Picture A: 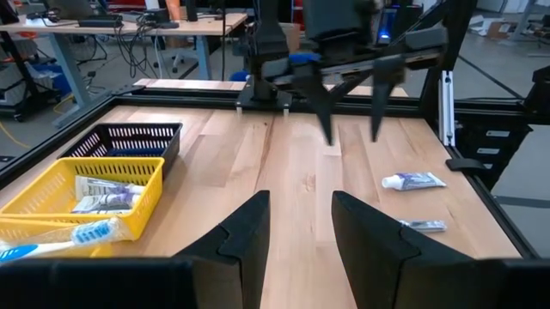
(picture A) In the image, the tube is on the left.
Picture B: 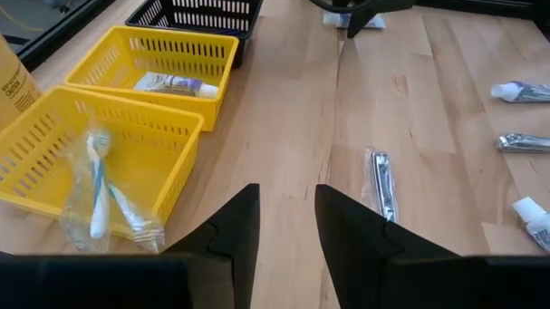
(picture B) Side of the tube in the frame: right.
